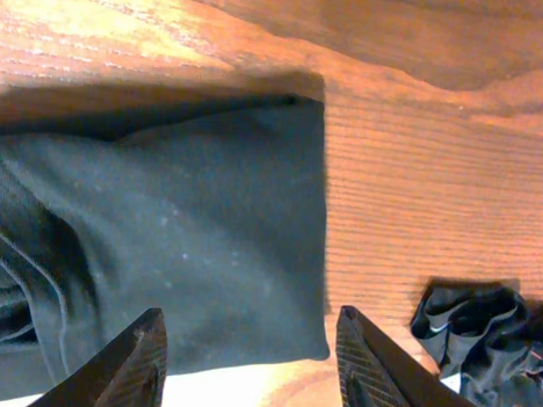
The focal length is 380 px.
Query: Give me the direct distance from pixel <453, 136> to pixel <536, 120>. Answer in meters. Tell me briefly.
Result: Straight-line distance, pixel <453, 136> to pixel <536, 120>: 0.054 m.
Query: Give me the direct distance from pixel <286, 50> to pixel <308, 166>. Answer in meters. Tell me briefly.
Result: Straight-line distance, pixel <286, 50> to pixel <308, 166>: 0.059 m.
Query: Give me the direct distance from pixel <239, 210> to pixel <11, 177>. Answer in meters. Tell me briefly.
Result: Straight-line distance, pixel <239, 210> to pixel <11, 177>: 0.108 m.
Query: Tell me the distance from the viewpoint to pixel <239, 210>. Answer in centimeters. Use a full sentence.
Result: Pixel <239, 210> lies at roughly 19.6 cm from the camera.
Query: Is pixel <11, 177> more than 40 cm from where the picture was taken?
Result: Nope.
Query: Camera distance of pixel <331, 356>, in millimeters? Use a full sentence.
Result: The z-distance from the camera to pixel <331, 356> is 258 mm.
